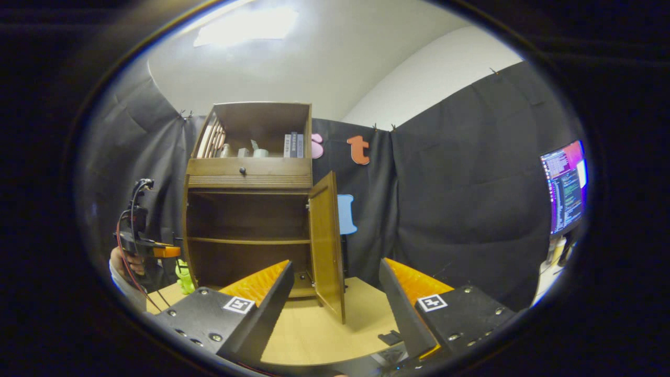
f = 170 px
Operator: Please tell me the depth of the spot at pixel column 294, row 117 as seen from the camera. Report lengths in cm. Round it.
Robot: 91 cm.
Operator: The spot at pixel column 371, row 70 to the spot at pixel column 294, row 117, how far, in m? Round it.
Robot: I'd say 1.76 m.
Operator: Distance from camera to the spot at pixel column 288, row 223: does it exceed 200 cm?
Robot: No
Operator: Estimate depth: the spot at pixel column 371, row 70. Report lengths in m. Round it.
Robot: Estimated at 1.71 m.
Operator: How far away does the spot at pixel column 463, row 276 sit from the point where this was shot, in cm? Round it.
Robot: About 62 cm from the camera.
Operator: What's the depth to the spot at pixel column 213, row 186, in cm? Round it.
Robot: Looks like 52 cm.
